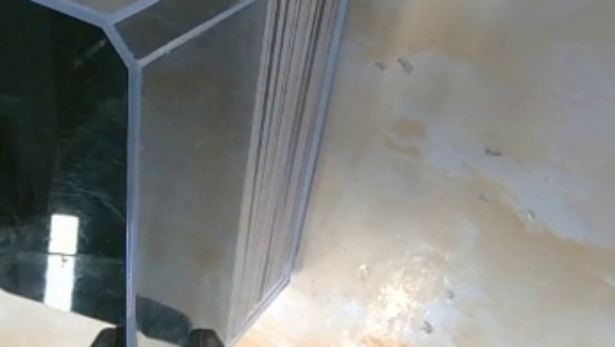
What is the distance between the camera and pixel x=466, y=310?
1. 8 centimeters 2. 17 centimeters
Answer:
2. 17 centimeters
Give me the direct distance from pixel x=250, y=107 to pixel x=453, y=315.
1. 7 centimeters 2. 4 centimeters
Answer:
1. 7 centimeters
between pixel x=453, y=315 and pixel x=45, y=56 which is further from camera
1. pixel x=45, y=56 2. pixel x=453, y=315
Answer:
2. pixel x=453, y=315
Compute the depth of pixel x=492, y=274 in camera coordinates.
1. 11 centimeters 2. 7 centimeters 3. 16 centimeters
Answer:
3. 16 centimeters
Depth reading at pixel x=250, y=107?
1. 52 centimeters 2. 13 centimeters 3. 26 centimeters 4. 105 centimeters
Answer:
2. 13 centimeters
is the camera less than 30 centimeters away from pixel x=262, y=136
1. No 2. Yes
Answer:
2. Yes
Say whether pixel x=311, y=201 is located less than 10 centimeters from the camera that shot this.
1. No 2. Yes
Answer:
1. No
